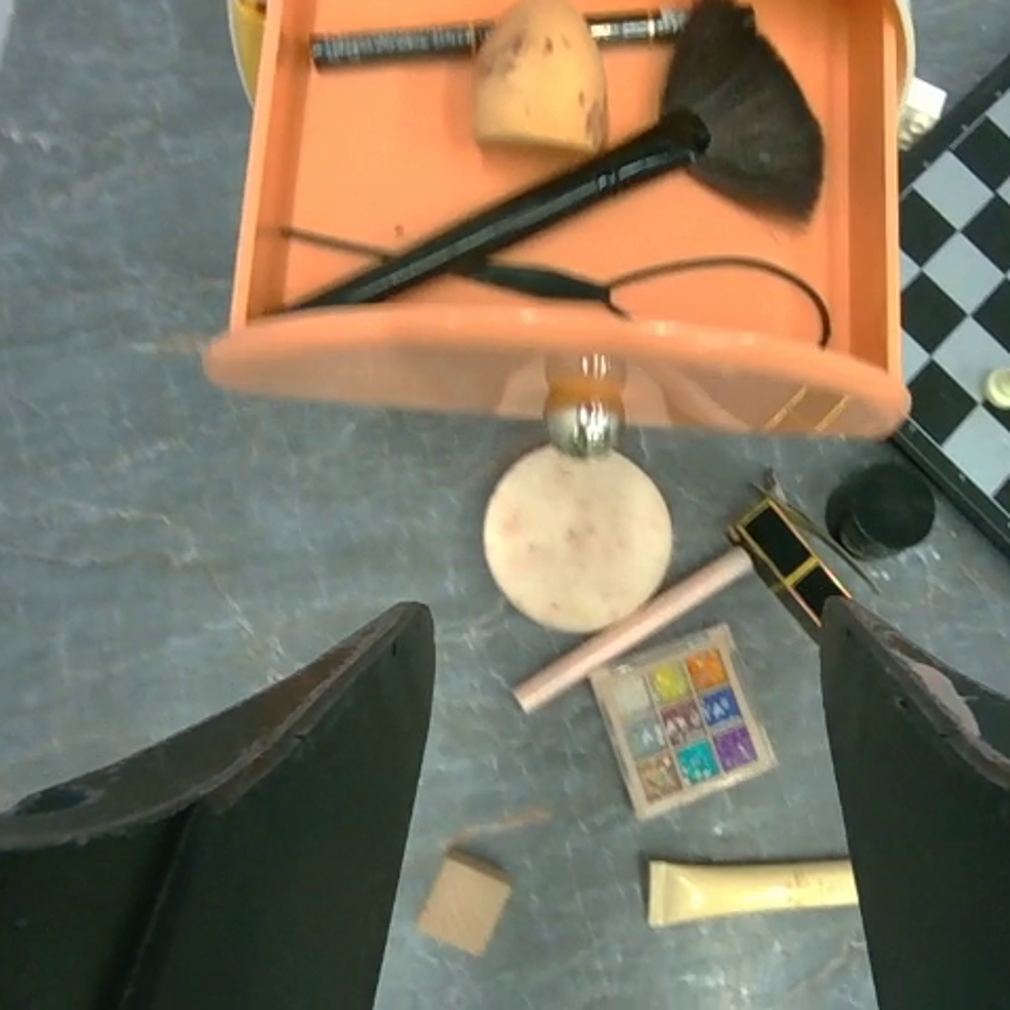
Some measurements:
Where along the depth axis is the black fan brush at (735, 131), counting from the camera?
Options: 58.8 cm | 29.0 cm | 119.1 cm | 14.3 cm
29.0 cm
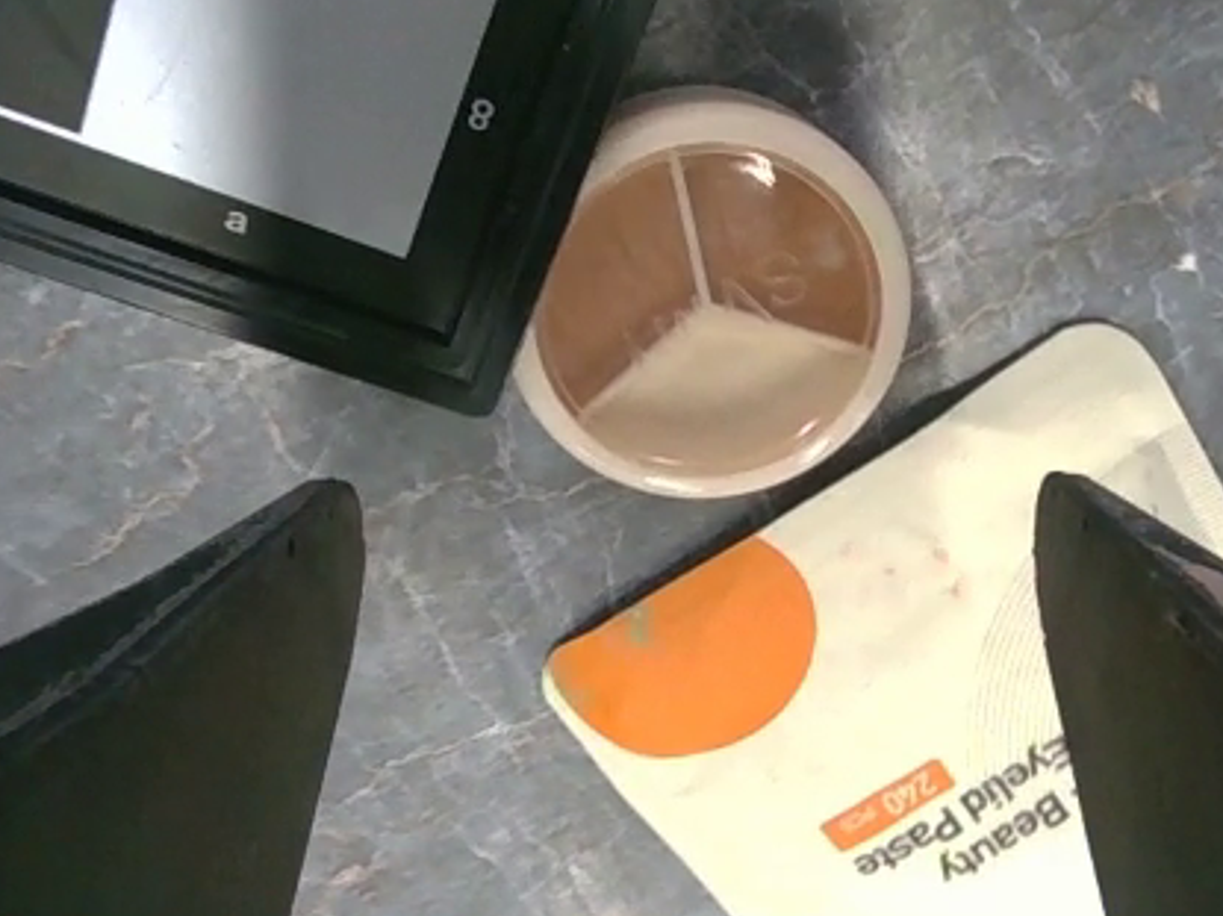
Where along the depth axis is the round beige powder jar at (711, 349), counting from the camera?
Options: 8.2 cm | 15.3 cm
15.3 cm
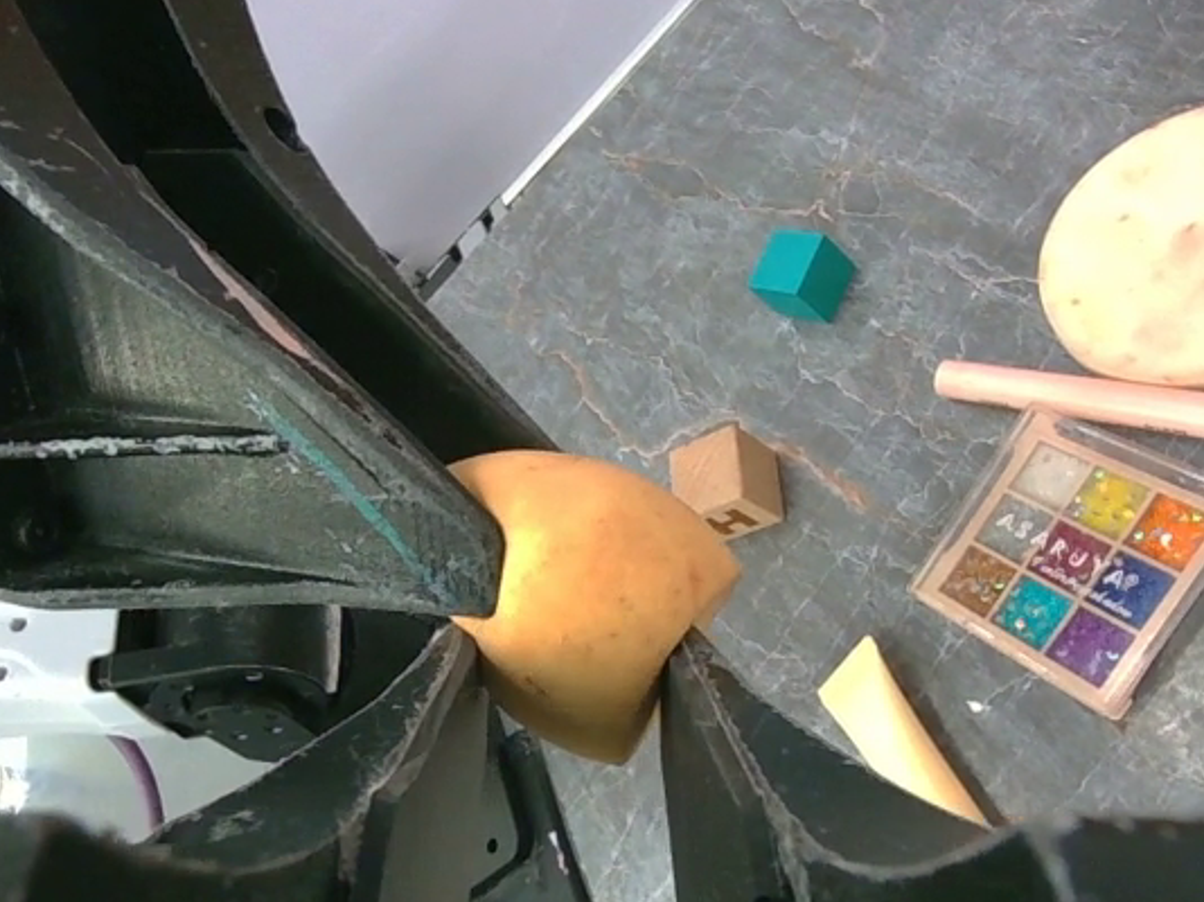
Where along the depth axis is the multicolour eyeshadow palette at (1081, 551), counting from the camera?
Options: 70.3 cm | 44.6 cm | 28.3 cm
28.3 cm
